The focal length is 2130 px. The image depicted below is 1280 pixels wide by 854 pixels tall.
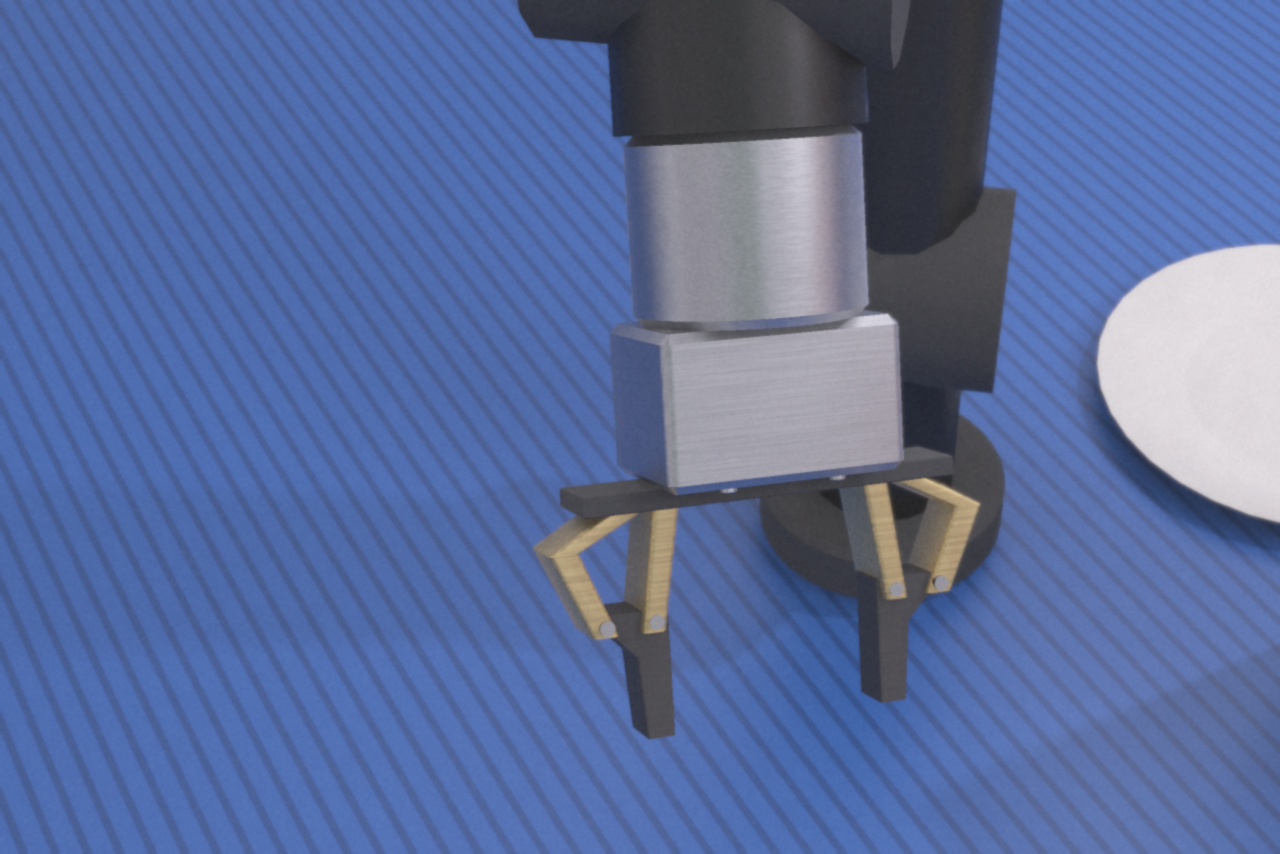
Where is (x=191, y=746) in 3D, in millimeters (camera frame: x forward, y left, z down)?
(1034, 218, 155)

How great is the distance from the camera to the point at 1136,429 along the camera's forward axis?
1149 mm

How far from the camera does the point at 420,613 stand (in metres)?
1.091

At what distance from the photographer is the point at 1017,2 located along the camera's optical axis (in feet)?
4.846

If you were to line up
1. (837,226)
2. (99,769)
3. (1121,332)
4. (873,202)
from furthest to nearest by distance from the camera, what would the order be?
(1121,332) > (99,769) > (873,202) > (837,226)

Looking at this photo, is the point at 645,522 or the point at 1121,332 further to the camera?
the point at 1121,332

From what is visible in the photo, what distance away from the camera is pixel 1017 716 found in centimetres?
103.0

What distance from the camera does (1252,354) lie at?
1204 mm

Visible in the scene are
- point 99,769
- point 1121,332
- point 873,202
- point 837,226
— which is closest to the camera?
point 837,226

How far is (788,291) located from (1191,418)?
2.080 ft

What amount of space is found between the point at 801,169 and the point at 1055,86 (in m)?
0.862

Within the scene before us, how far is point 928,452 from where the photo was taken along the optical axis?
2.123 ft

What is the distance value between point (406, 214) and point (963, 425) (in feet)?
1.307

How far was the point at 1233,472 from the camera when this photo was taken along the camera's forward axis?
3.704 ft

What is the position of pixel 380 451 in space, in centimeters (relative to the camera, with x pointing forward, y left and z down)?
(117.7, 14.4, 1.4)

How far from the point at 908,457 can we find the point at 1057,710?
43.0 centimetres

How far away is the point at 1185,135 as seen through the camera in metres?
1.361

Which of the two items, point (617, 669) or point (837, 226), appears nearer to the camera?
point (837, 226)

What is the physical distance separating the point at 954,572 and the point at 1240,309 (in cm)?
64.5

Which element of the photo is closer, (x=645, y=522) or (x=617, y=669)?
(x=645, y=522)

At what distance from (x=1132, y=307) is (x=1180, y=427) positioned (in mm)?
95

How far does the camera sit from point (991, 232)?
968 mm

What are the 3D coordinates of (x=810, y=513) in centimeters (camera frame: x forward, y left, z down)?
(108.4, -8.7, 4.4)
